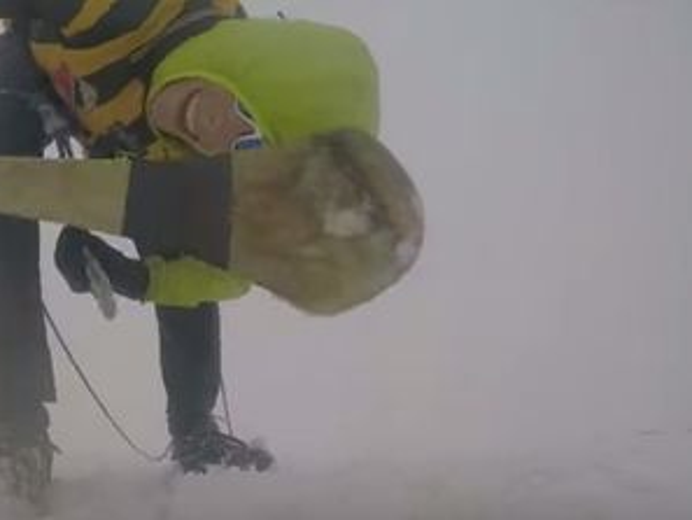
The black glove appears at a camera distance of 4.17 m.
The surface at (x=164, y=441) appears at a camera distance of 4.25 m.
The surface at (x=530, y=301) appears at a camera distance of 4.27 m.
